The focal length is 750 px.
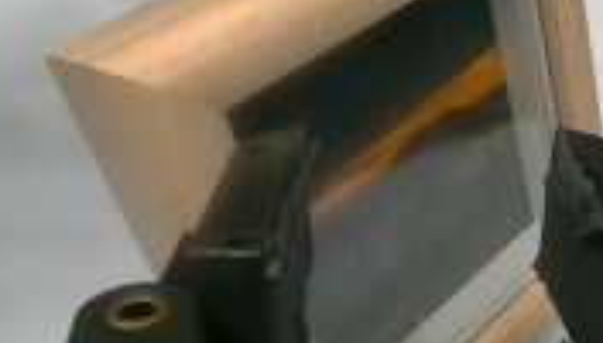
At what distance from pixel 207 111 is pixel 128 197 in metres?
0.019

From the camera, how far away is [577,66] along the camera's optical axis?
176mm

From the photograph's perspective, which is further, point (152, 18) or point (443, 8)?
point (443, 8)

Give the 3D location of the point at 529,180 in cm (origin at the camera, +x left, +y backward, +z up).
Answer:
(-5.7, -18.3, -0.2)

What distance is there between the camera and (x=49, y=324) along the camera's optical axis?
0.225 m

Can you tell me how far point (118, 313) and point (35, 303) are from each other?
6.76 inches

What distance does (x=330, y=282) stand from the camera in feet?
0.500

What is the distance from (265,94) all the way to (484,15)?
6.3 cm

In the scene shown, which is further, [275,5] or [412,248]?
[412,248]

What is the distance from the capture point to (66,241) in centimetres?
24.6

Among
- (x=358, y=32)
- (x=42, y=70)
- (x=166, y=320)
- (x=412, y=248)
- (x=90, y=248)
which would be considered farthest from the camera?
(x=42, y=70)

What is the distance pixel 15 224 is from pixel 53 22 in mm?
114

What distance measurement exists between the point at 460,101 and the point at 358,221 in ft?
0.119

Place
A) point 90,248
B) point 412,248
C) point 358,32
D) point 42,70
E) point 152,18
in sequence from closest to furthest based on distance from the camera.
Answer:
point 152,18
point 358,32
point 412,248
point 90,248
point 42,70

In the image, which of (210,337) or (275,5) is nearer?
(210,337)

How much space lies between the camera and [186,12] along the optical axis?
0.413ft

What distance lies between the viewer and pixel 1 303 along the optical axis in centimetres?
23.1

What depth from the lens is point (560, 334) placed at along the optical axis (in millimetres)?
211

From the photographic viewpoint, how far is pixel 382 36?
0.479 feet

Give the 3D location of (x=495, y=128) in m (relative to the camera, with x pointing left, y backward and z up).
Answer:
(-0.046, -0.173, 0.010)

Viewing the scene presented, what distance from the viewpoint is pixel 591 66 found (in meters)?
0.180

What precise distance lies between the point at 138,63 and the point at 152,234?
0.028 meters

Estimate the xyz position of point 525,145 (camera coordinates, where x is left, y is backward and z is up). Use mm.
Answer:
(-55, -180, 6)
